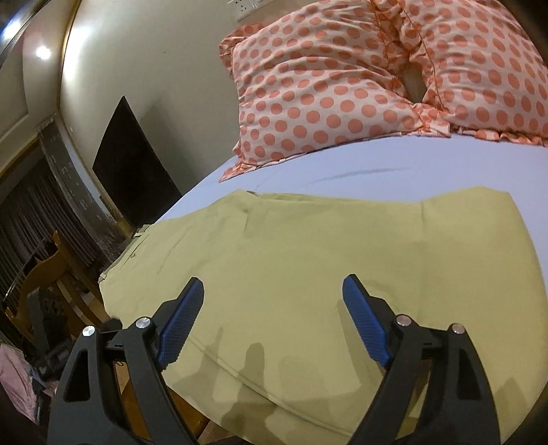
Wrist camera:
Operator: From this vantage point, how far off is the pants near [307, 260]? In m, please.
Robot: roughly 0.185 m
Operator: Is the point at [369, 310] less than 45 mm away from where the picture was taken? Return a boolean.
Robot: false
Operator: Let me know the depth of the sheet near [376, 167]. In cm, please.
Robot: roughly 26.4 cm
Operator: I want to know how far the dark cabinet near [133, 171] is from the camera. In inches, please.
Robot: roughly 36.7 in
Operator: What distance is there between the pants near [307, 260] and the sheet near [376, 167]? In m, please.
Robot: roughly 0.177 m
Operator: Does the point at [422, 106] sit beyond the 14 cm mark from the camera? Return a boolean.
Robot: true
